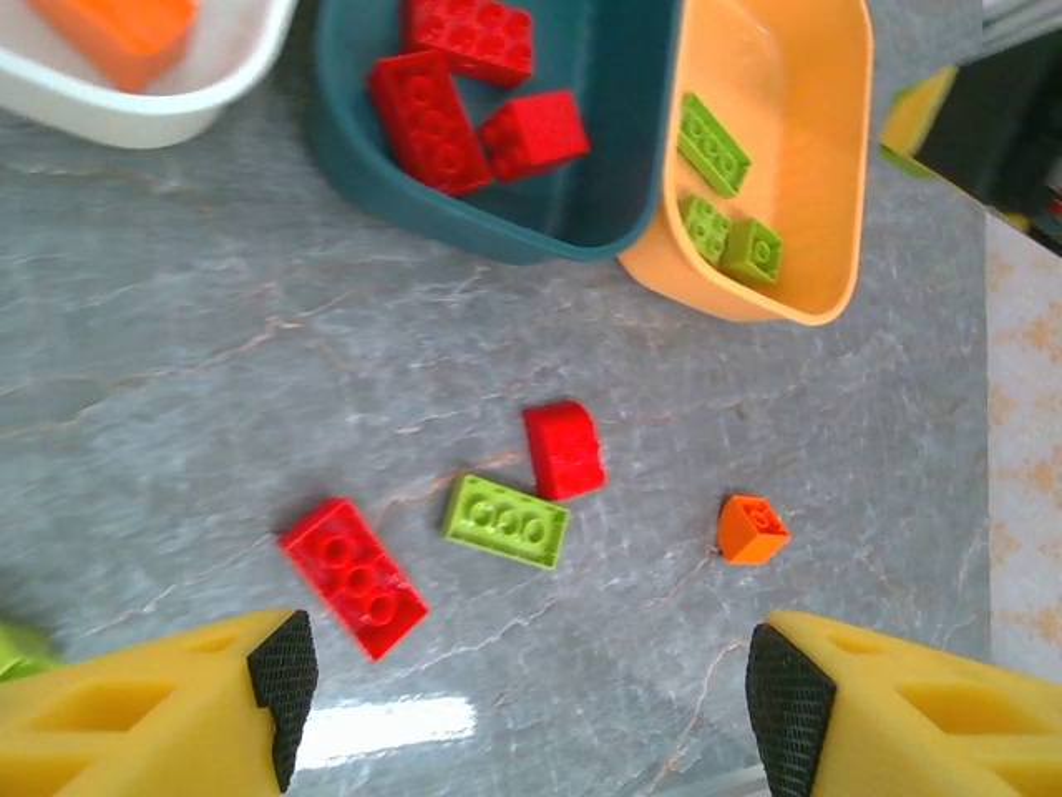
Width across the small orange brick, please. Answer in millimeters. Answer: 43 mm.
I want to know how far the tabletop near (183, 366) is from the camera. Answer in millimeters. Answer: 259 mm.
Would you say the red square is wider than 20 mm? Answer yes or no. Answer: Yes.
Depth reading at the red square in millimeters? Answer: 333 mm.
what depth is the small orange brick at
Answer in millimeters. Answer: 394 mm.
